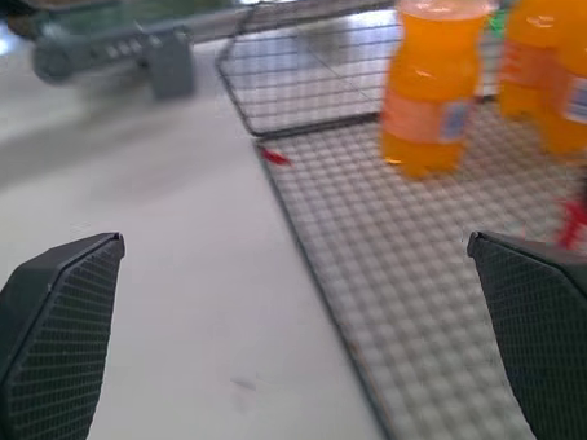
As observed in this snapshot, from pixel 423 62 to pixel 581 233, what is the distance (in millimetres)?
154

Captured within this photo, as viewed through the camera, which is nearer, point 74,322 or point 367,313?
point 74,322

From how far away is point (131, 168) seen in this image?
1.298 ft

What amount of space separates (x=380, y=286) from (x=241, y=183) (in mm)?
136

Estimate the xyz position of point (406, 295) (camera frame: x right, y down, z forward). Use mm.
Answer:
(63, 42, 292)

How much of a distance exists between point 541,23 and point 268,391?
313mm

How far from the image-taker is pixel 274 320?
0.921ft

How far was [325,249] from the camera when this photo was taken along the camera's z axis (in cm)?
32.3

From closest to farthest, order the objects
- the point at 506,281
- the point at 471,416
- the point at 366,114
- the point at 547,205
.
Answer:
1. the point at 506,281
2. the point at 471,416
3. the point at 547,205
4. the point at 366,114

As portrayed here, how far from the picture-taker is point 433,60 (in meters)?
0.32

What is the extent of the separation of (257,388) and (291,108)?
0.916ft

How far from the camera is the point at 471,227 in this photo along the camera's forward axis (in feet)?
1.09

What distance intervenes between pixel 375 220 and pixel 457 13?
0.439ft

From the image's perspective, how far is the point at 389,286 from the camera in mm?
298

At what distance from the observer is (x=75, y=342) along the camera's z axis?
73mm

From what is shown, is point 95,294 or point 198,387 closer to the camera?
point 95,294

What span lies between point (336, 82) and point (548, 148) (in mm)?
195

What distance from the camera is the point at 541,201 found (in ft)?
1.14

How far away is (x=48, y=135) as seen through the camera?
0.44 metres

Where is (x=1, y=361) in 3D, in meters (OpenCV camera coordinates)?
(-0.034, 0.017, 0.057)

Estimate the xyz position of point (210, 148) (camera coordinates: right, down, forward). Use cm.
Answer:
(-6.9, -5.9, 41.6)

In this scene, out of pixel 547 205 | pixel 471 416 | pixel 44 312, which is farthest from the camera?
pixel 547 205
